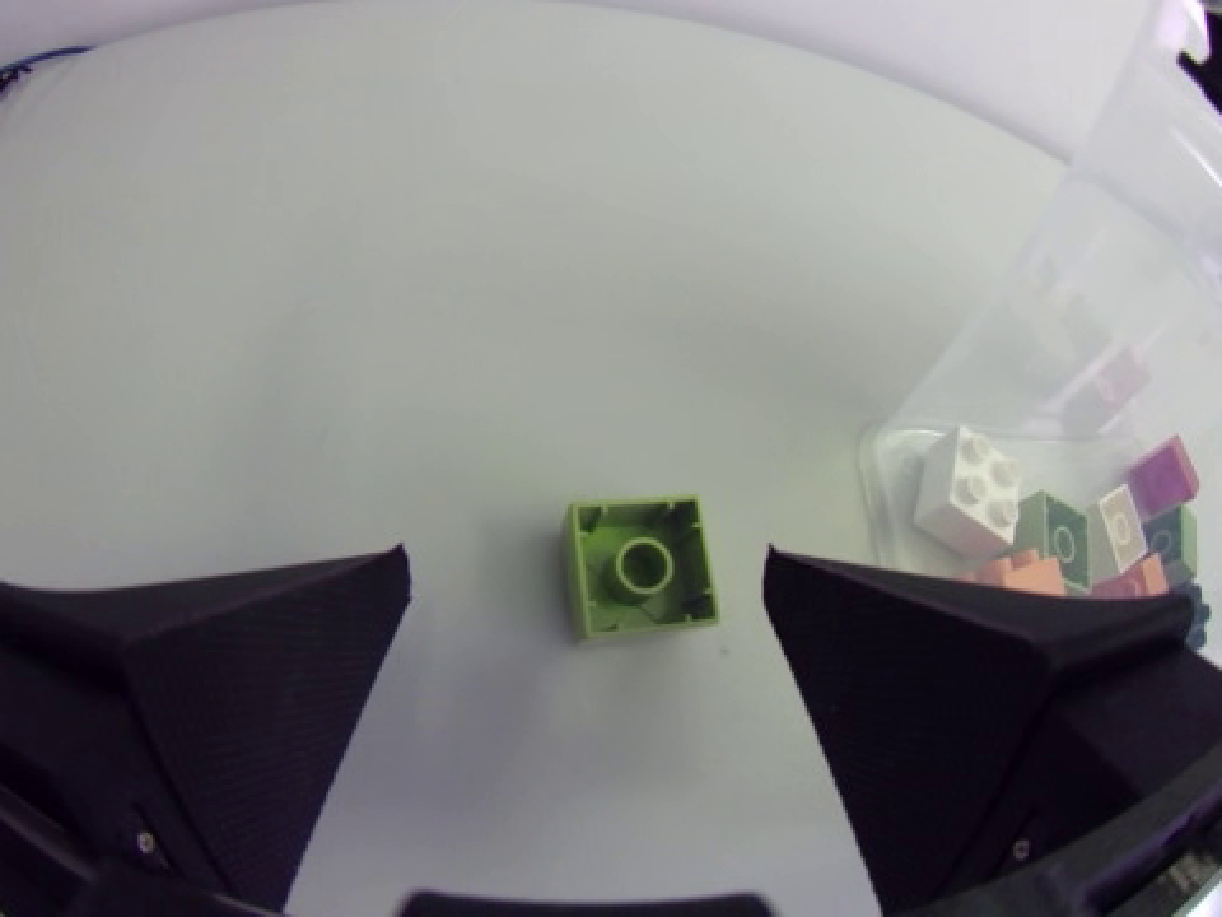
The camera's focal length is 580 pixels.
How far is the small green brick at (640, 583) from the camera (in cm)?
13.4
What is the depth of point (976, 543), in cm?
15.0
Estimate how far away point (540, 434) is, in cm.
16.2
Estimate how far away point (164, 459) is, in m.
0.139
